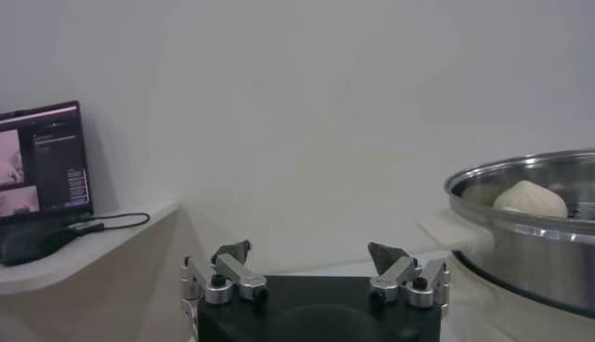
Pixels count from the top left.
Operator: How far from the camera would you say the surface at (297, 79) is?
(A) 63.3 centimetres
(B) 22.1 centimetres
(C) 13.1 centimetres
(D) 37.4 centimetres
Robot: A
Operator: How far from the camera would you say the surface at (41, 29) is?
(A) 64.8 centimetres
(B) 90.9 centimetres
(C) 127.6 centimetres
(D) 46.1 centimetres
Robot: A
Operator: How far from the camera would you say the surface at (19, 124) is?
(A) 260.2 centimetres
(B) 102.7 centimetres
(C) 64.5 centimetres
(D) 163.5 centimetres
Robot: C
